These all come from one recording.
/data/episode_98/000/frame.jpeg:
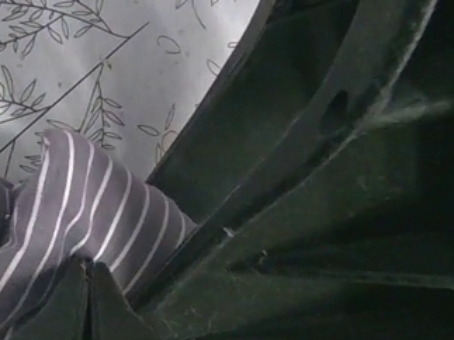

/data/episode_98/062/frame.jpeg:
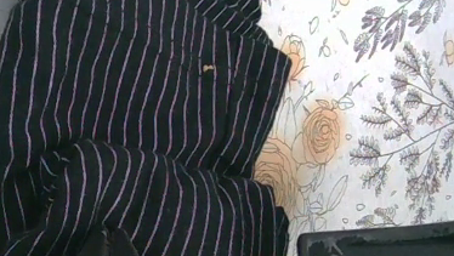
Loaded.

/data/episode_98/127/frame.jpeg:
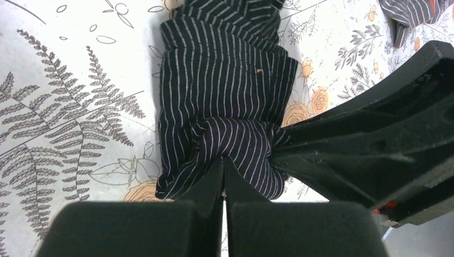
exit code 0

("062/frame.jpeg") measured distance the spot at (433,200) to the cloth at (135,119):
8.8 inches
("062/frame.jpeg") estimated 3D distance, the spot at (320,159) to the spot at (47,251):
5.9 inches
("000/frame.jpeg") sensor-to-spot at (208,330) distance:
5.9 inches
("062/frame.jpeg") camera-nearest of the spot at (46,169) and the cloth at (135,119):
the spot at (46,169)
